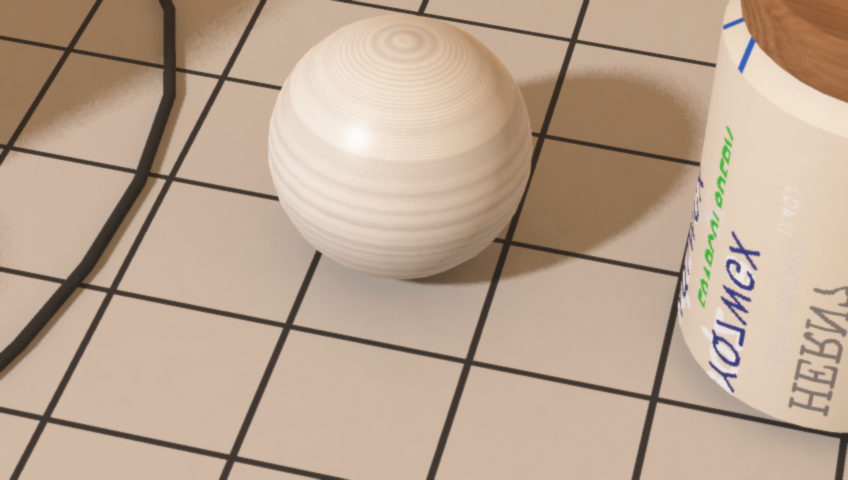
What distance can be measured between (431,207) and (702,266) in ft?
0.218

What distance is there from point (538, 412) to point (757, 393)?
2.08 inches

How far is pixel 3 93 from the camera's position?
2.016ft

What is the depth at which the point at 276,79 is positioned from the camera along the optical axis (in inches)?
24.57

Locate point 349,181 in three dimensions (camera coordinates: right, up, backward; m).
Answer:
(-0.018, 0.014, -0.521)

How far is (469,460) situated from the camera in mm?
516

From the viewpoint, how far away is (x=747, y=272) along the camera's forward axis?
19.80 inches

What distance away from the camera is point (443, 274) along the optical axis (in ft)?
1.853

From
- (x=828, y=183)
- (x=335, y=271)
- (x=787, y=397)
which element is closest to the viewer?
(x=828, y=183)

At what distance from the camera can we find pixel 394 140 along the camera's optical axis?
51.7 cm

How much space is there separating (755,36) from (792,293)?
0.062 metres

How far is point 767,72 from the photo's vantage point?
1.558ft

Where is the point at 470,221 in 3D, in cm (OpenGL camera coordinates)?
(1.1, 0.4, -52.9)

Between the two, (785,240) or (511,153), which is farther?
(511,153)

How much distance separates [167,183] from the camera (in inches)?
23.14

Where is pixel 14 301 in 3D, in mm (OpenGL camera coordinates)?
(-104, -16, -551)

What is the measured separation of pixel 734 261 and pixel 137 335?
150 millimetres

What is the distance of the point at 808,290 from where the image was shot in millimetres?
494

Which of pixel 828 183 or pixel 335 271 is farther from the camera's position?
pixel 335 271

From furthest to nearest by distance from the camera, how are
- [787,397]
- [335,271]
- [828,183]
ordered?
[335,271]
[787,397]
[828,183]

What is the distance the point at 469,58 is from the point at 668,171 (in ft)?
0.305

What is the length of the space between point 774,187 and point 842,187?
0.017m
